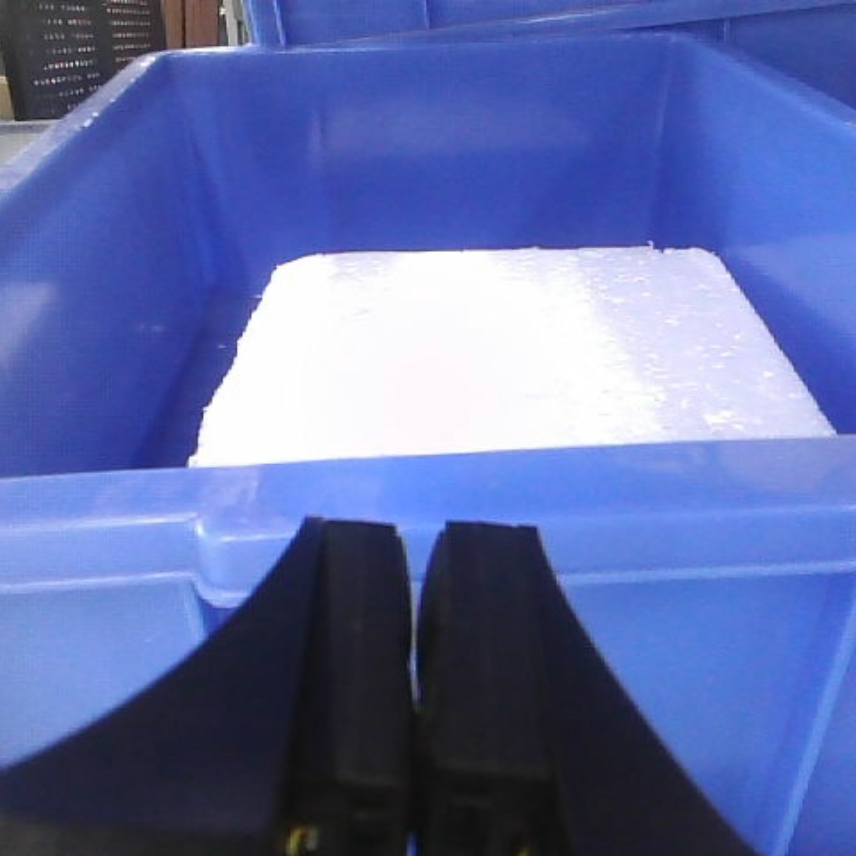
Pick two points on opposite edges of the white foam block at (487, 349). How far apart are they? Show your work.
Actual span ≈ 24.1 cm
Endpoints: (233, 362), (770, 335)
Span in pixels = √((770 − 233)² + (362 − 335)²) = 538 px
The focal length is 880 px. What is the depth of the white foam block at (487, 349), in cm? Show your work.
Depth = focal length × actual span / span in pixels = 880 × 24.1 / 538 = 39.4 cm
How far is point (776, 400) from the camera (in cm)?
35.0
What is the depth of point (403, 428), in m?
0.348
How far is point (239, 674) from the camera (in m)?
0.079
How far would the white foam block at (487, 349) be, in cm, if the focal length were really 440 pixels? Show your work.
Depth = focal length × actual span / span in pixels = 440 × 24.1 / 538 = 19.7 cm
